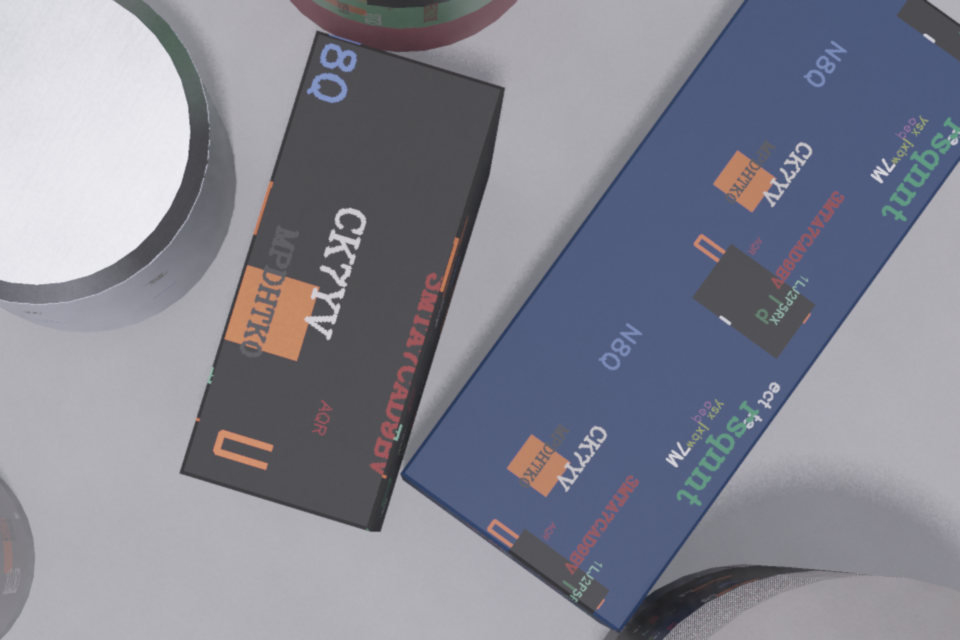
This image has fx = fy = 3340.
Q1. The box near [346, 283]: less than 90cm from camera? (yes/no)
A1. Yes

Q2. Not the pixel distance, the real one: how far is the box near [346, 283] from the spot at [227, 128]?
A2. 18cm

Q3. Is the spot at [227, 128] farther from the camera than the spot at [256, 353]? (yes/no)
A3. Yes

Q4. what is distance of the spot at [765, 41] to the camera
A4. 75cm

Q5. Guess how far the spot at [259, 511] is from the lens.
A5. 83cm

